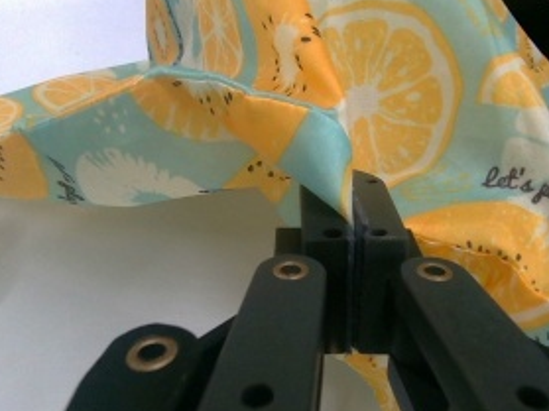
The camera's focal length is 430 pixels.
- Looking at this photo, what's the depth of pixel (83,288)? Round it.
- 20 cm
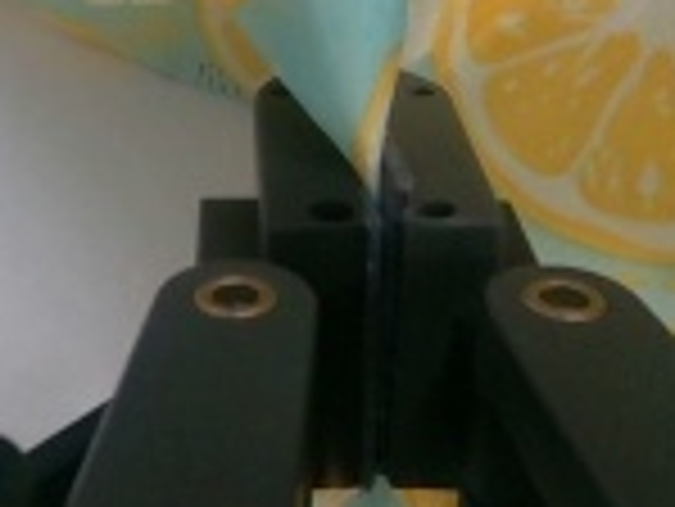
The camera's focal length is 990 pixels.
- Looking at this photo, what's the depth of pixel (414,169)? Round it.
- 10 cm
